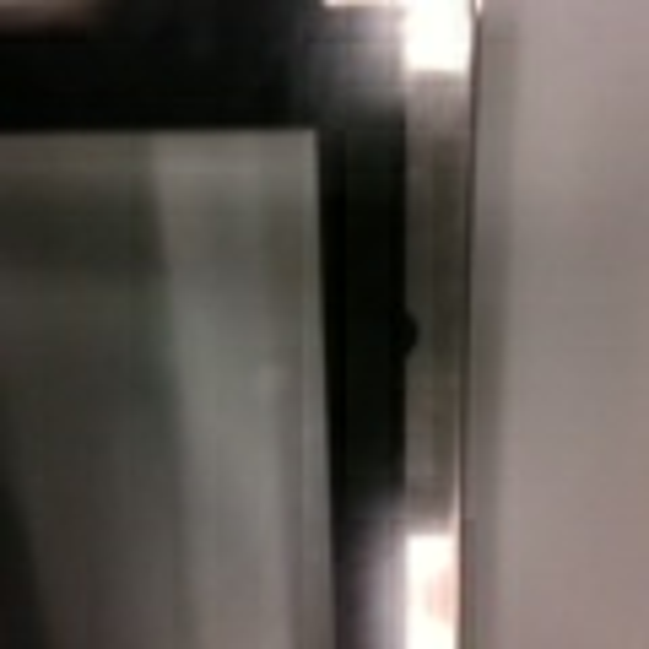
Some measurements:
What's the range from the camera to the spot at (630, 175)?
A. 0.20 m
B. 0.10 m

A

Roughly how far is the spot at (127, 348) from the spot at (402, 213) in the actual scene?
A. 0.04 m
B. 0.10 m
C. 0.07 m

B

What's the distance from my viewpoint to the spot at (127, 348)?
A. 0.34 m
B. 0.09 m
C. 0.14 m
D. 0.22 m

D

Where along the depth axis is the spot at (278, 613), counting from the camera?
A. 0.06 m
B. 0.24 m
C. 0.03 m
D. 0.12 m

B

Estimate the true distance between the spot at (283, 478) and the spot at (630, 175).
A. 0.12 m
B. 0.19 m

A

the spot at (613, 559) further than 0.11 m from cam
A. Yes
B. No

A

